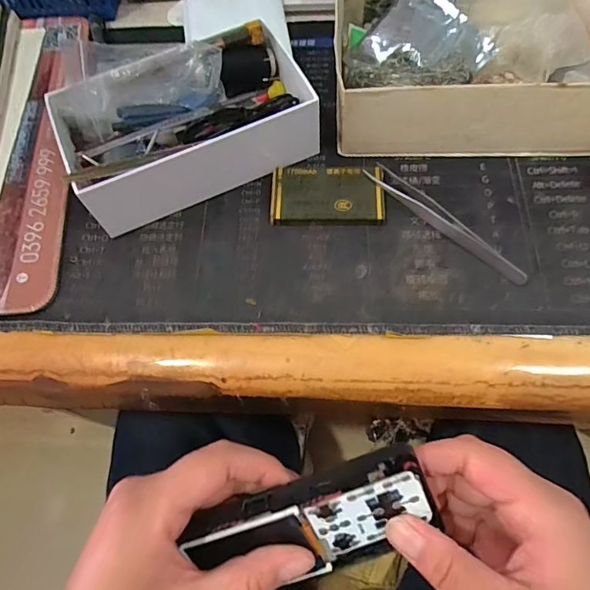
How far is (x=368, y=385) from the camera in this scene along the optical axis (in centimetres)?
28.3

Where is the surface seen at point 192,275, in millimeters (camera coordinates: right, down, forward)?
(-69, -13, 309)

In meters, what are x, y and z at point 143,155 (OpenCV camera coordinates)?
(-0.100, -0.092, 0.299)

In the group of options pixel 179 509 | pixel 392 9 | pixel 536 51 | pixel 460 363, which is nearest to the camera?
pixel 179 509

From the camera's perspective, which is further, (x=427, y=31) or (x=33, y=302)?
(x=427, y=31)

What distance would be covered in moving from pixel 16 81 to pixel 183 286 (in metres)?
0.26

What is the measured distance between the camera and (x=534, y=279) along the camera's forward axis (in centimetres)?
29.7

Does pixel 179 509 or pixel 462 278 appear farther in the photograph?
pixel 462 278

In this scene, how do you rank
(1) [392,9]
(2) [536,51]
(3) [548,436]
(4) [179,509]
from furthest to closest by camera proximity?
(3) [548,436], (1) [392,9], (2) [536,51], (4) [179,509]

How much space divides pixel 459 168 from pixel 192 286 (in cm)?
21.2

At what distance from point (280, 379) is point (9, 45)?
0.39m

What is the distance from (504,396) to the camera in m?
0.28

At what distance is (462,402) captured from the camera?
0.28 meters

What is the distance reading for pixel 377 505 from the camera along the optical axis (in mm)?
212

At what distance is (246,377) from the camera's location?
28.6 cm

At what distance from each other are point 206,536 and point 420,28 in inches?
14.21

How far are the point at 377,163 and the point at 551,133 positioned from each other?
0.12 m

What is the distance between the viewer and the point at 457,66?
318 mm

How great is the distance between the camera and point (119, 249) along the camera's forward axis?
0.32 metres

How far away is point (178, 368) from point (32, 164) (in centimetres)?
20.7

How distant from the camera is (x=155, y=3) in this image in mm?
441

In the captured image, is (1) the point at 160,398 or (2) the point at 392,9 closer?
(1) the point at 160,398

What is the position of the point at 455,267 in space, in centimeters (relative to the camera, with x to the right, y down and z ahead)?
(10.7, -1.8, 30.2)
